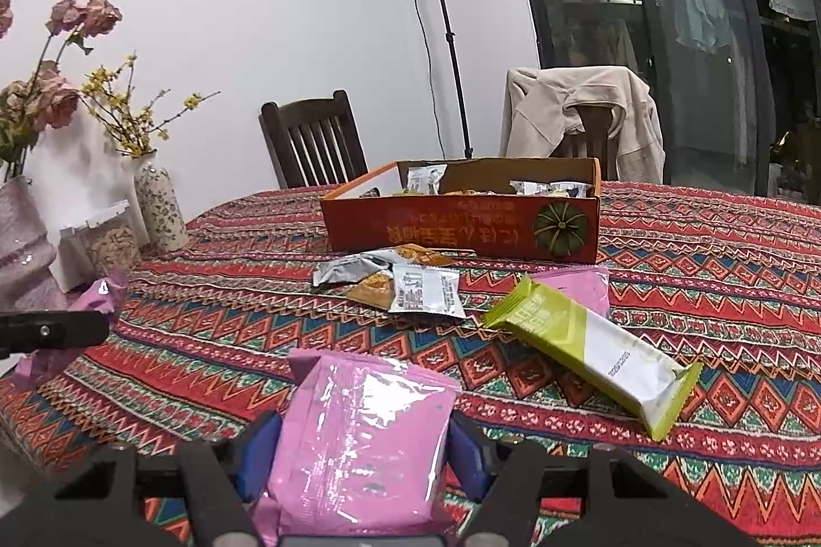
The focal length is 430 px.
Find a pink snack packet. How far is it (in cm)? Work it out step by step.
Pixel: (360, 452)
Endpoints: (276, 449), (444, 462)
Apparent size = sqrt((444 - 276)^2 + (462 - 449)^2) = 169 px
Real size ≈ 4.9 cm
Depth = focal length * real size / apparent size = 430 * 4.9 / 169 = 12.5 cm
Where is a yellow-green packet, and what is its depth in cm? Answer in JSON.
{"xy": [599, 351], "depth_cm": 23.2}
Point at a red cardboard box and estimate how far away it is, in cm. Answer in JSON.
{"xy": [366, 214], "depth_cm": 48.3}
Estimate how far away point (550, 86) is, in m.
1.10
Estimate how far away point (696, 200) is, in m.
0.51
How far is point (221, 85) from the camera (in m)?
0.90
